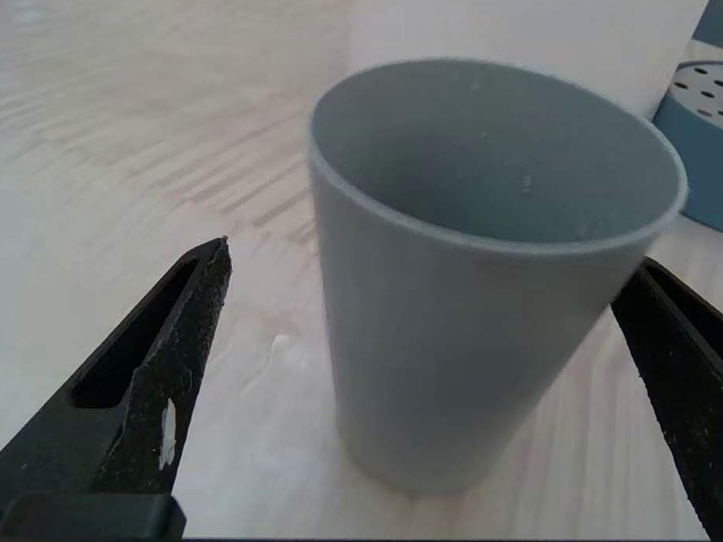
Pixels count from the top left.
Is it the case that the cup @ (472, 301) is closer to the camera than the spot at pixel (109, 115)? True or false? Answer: true
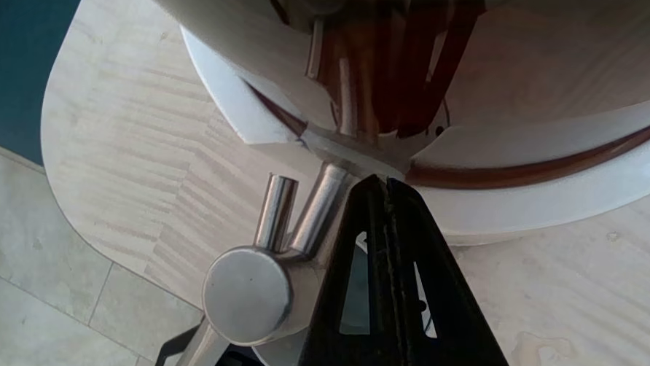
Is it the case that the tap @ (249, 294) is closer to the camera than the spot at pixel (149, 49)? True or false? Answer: true
